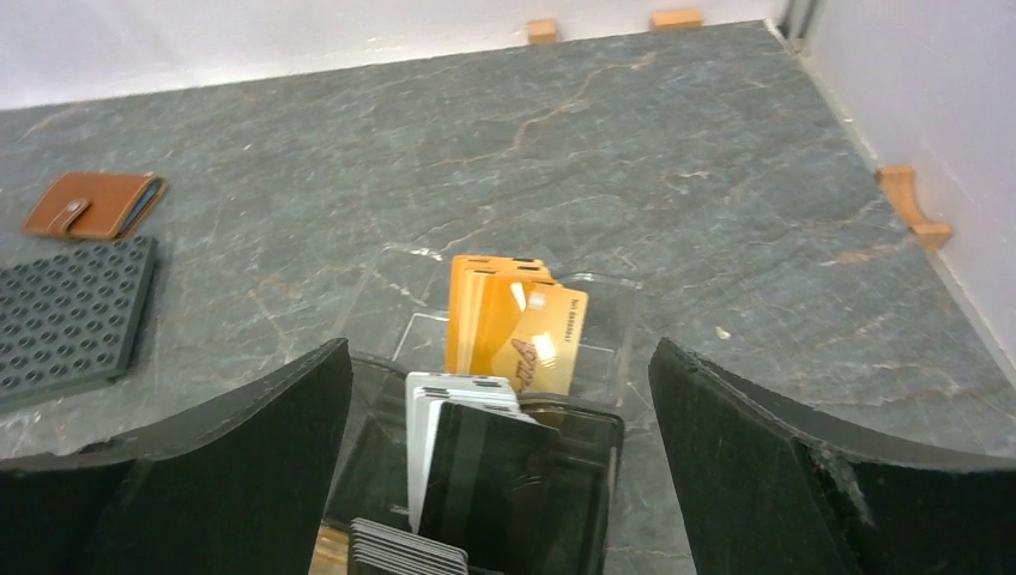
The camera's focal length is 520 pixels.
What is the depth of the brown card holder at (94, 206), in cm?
47.0
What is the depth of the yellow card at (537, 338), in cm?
29.8
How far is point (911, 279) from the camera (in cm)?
34.0
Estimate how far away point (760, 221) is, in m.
0.383
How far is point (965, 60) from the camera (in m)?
0.362
